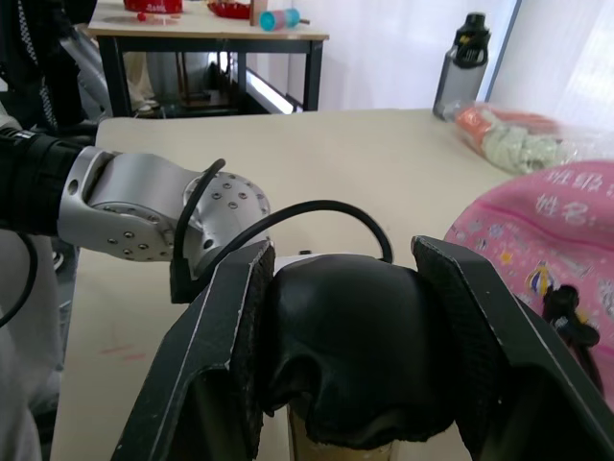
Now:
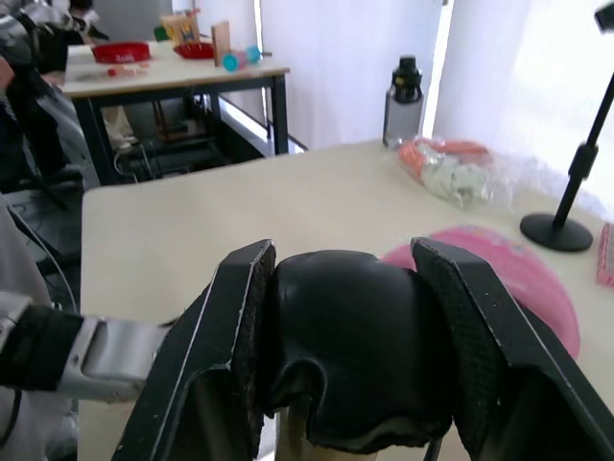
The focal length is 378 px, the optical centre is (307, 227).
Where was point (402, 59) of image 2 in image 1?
[470, 15]
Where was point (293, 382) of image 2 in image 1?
on the gripper
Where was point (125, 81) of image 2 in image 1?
[154, 26]
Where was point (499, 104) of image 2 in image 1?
[573, 78]
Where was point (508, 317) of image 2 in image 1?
on the gripper
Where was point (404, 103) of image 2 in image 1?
[465, 67]
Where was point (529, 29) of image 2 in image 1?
out of view
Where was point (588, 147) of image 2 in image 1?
out of view
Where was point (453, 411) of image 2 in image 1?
on the gripper
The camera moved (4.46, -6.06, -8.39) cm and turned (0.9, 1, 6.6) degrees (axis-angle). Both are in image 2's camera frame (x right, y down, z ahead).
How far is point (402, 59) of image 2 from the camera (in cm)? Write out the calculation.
In image 1: (470, 15)
Lens distortion: small
Without the rotation = (470, 15) rotated by (-0.9, -1, -6.6) degrees = (436, 8)
Parallax in y = 8 − 59 = -51 px
Pixels from centre = 8 − 227 = -219 px
Depth = (focal length × move down − pixels from centre × move ahead) ÷ parallax = (378 × (-6.06) − (-219) × (-8.39)) ÷ (-51) = (-2290.68 − 1837.41) ÷ (-51) = -4128.09 ÷ (-51) = 80.9 cm
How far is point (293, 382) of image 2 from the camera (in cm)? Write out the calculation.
In image 1: it moves with the camera, so can't triangulate
Depth ≈ 6.6 cm
